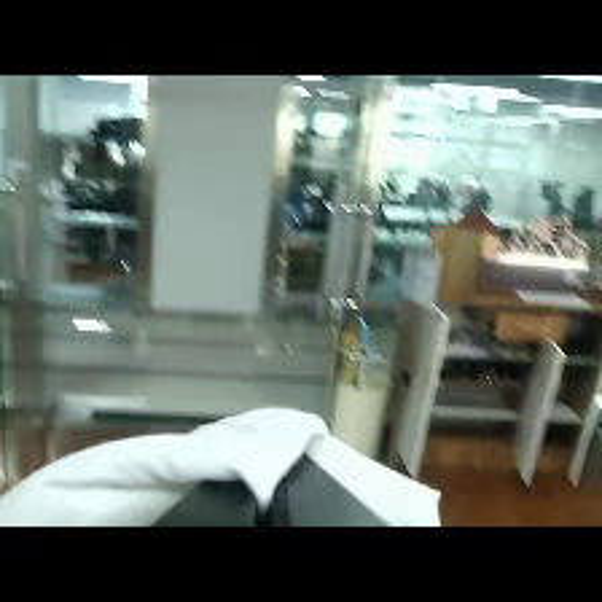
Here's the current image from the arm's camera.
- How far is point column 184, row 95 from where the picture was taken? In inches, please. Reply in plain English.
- Point column 184, row 95 appears at a camera distance of 72.7 inches.
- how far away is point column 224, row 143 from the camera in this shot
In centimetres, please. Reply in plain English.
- The z-distance from the camera to point column 224, row 143 is 189.7 centimetres.
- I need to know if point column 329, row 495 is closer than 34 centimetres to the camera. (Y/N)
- Y
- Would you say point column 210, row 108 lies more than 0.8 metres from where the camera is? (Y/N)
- Y
